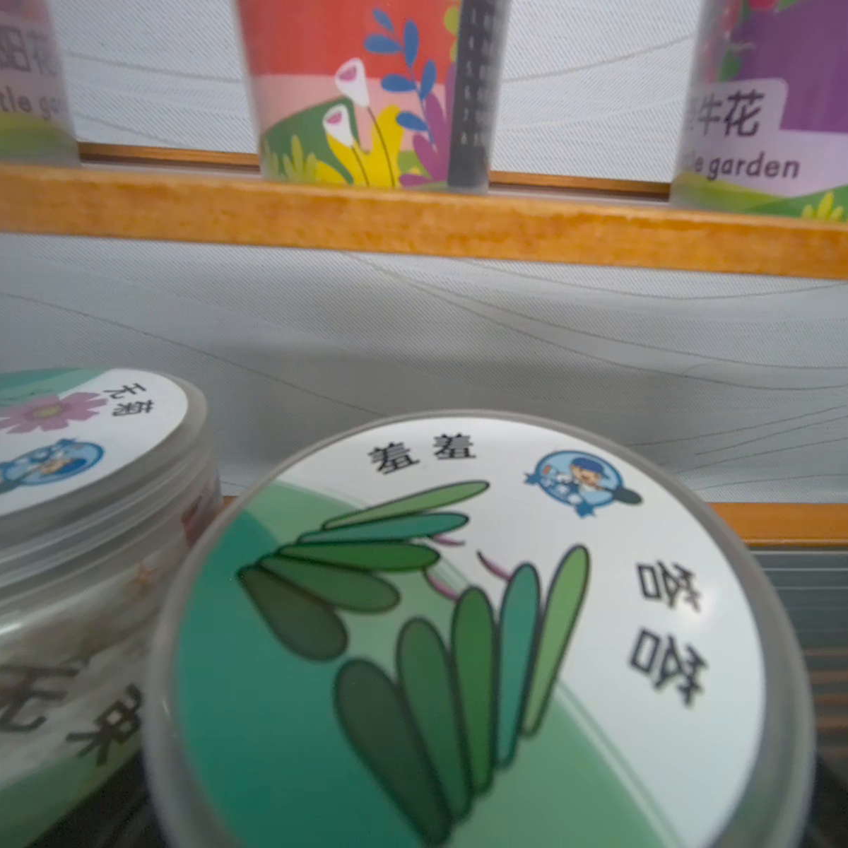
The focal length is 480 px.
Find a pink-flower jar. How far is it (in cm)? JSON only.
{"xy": [374, 78], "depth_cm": 8.5}
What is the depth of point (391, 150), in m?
0.091
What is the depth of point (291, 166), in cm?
9.5
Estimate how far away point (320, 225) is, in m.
0.073
